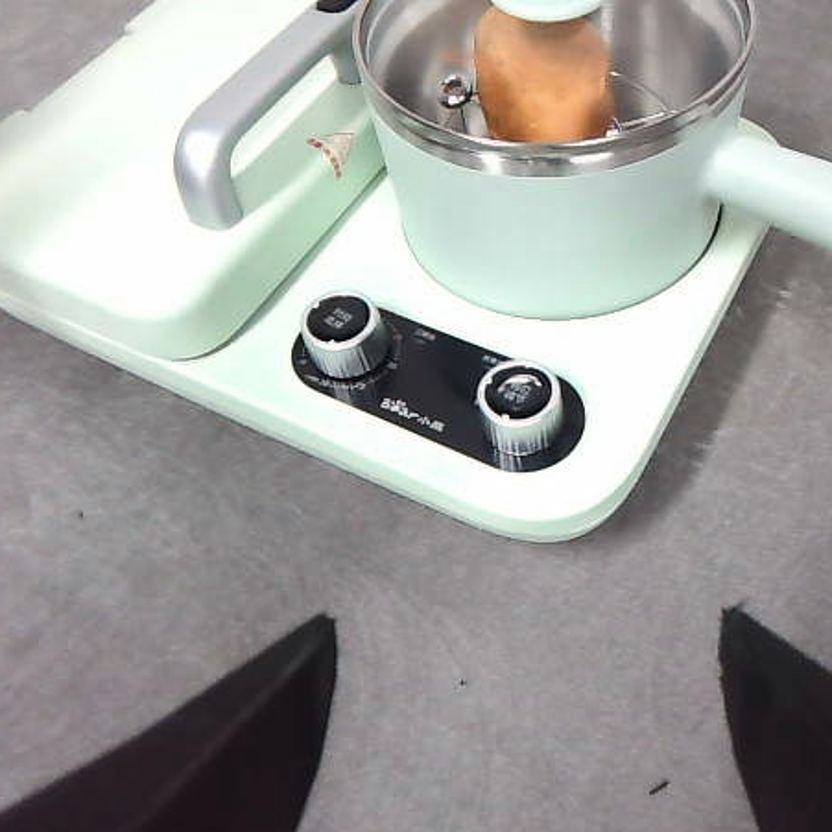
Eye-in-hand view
Input: how far is the lid at (61, 216) away from the gripper tips
Output: 13.7 in.
